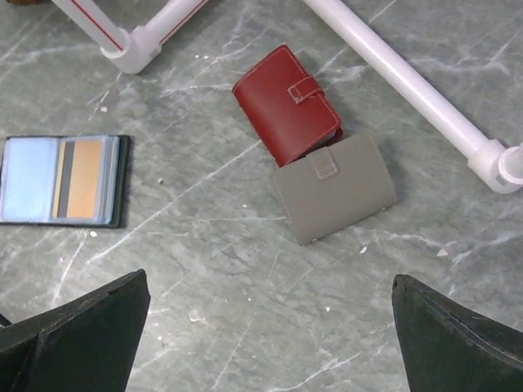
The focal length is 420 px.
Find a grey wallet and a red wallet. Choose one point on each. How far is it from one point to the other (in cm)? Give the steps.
Grey wallet: pixel (334, 187), depth ≈ 39.1 cm
Red wallet: pixel (295, 119), depth ≈ 40.8 cm
Difference in the image plane ≈ 7.7 cm
Depth difference = 40.8 - 39.1 = 1.7 cm
Total distance = √(difference in the image plane² + depth difference²) = √(7.7² + 1.7²) = 7.9 cm
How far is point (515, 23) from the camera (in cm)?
41.9
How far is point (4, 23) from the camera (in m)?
0.51
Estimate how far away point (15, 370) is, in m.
0.08
